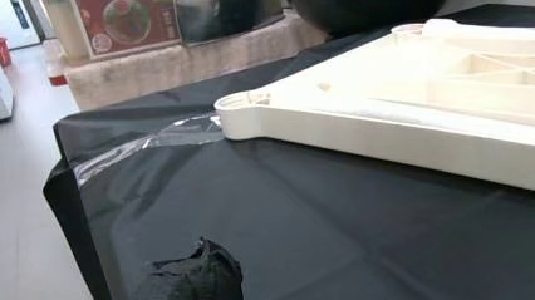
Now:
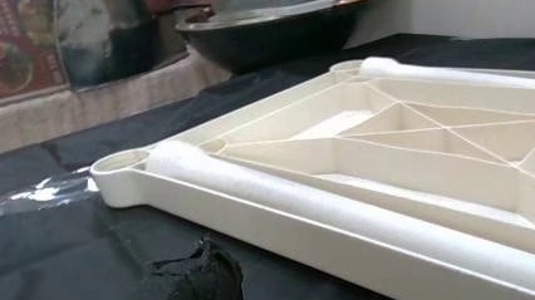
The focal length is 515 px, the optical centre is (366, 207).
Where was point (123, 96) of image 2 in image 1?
[226, 52]
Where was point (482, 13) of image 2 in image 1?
out of view
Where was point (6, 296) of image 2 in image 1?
[156, 202]
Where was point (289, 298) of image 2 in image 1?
[395, 217]
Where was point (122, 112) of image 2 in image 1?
[223, 68]
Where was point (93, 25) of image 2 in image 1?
out of view
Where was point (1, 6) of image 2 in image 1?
out of view
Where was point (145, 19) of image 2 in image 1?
out of view
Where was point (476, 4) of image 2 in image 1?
out of view
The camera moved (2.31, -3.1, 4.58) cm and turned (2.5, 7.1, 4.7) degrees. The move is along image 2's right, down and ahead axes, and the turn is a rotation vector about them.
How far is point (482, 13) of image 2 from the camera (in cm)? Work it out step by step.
Match in image 1: out of view, so can't triangulate
Estimated depth ≈ 82.3 cm
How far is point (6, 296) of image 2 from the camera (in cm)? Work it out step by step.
Match in image 1: (156, 202)
Lens distortion: small
With the camera's turn undone = (156, 202) rotated by (-2.5, -7.1, -4.7) degrees = (78, 246)
Disparity in x = 78 − 6 = 72 px
Pixels from centre = 78 − 366 = -288 px
Depth = (focal length × move right − pixels from centre × move ahead) / disparity = (515 × 2.31 − (-288) × 4.58) / 72 = (1189.65 − (-1319.04)) / 72 = 2508.69 / 72 = 34.8 cm
